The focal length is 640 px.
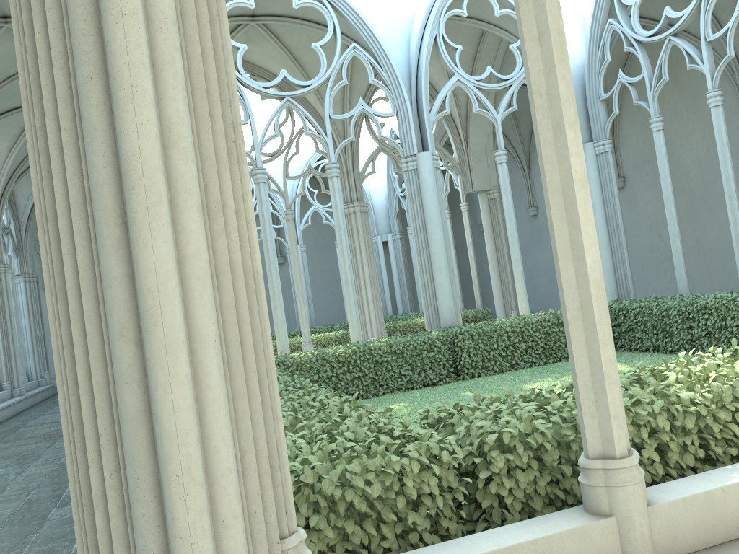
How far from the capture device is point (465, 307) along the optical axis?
2928cm

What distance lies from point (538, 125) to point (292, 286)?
21.7 m

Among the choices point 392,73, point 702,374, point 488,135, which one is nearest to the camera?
point 702,374

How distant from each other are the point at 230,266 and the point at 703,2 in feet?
34.5

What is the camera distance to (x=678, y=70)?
15.9m

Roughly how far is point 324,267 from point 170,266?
88.1 feet

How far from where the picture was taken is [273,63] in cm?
1519

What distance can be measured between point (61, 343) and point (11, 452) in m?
9.72

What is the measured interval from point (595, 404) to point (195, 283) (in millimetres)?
1650

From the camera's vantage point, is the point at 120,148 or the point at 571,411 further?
the point at 571,411

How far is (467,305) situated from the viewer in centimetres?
2910

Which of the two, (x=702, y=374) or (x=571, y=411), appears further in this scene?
(x=702, y=374)

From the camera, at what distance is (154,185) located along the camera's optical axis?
6.29 feet

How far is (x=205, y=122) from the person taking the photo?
216 cm

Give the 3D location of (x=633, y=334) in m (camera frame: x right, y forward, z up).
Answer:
(4.57, 11.09, -0.99)

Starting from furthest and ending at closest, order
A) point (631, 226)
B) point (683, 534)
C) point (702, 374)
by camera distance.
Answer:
point (631, 226)
point (702, 374)
point (683, 534)

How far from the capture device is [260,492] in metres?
2.12

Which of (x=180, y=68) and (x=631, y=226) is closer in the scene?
(x=180, y=68)

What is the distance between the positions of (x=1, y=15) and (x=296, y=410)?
11.4m

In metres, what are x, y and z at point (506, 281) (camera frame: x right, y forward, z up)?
(3.61, 16.88, -0.12)

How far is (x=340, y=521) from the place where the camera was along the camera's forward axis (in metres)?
2.66

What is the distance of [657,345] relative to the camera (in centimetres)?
1037

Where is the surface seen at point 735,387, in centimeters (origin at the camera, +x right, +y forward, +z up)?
(187, 328, -57)
